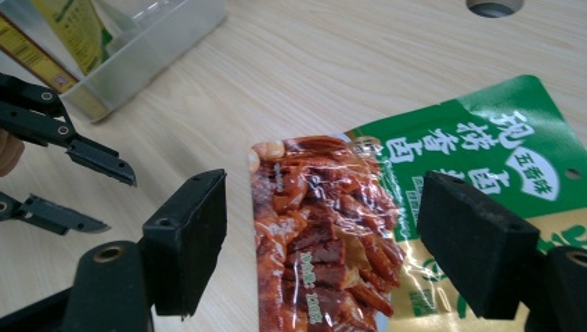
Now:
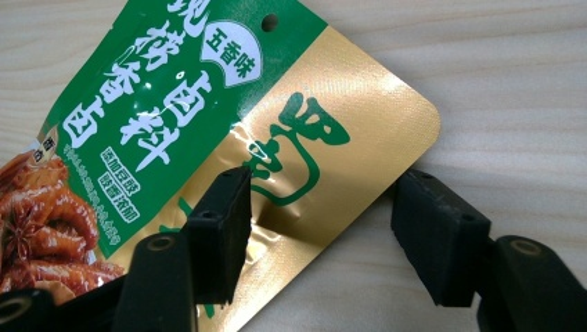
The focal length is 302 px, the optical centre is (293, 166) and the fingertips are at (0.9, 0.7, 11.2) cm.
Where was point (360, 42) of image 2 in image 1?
out of view
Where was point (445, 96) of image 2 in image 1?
out of view
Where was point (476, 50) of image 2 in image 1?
out of view
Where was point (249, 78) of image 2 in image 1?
[544, 196]
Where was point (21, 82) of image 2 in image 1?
[339, 89]
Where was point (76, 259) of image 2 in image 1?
[373, 229]
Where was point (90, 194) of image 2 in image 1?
[397, 197]
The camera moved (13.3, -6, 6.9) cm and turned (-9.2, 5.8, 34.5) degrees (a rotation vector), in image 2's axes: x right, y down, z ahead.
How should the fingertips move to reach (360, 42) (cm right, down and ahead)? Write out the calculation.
Same point in image 1: out of view, so can't triangulate
Depth by eye ≈ 12.2 cm
Right of the camera = (x − centre x) × depth / focal length = (360 − 293) × 12.2 / 302 = 2.7 cm
Down from the camera = (y − centre y) × depth / focal length = (42 − 166) × 12.2 / 302 = -5.0 cm
Offset = (right, down, depth) − fingertips = (2.7, -5.0, 12.2) − (0.9, 0.7, 11.2) = (1.8, -5.7, 1.0) cm
If I closed now, would that point be between the fingertips? no
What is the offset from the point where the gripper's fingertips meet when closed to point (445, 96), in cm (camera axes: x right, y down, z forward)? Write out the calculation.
Same point in image 1: out of view, so can't triangulate
Depth by eye ≈ 10.8 cm
Right of the camera = (x − centre x) × depth / focal length = (445 − 293) × 10.8 / 302 = 5.4 cm
Down from the camera = (y − centre y) × depth / focal length = (96 − 166) × 10.8 / 302 = -2.5 cm
Offset = (right, down, depth) − fingertips = (5.4, -2.5, 10.8) − (0.9, 0.7, 11.2) = (4.5, -3.2, -0.4) cm
If I closed now, would that point be between the fingertips? no
